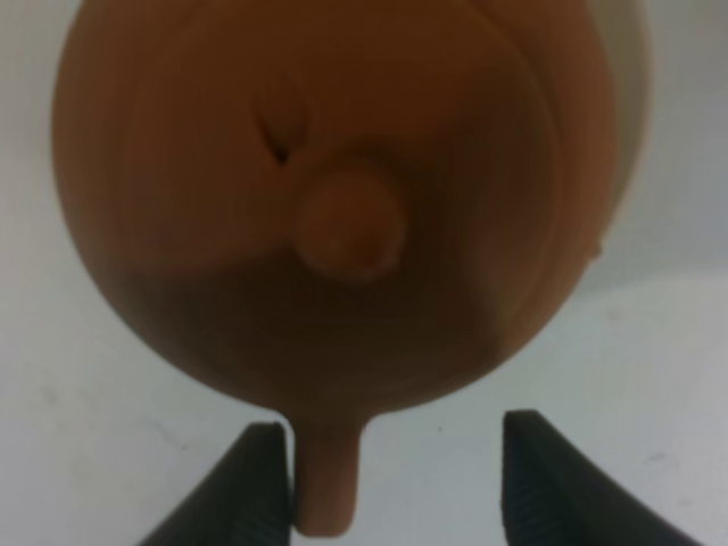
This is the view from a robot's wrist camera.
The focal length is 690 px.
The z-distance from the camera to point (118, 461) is 0.185 m.
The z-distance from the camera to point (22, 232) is 0.162 m.
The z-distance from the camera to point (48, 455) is 0.185 m.
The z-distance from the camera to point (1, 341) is 0.172 m.
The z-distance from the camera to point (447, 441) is 0.183 m.
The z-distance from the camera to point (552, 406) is 0.178 m.
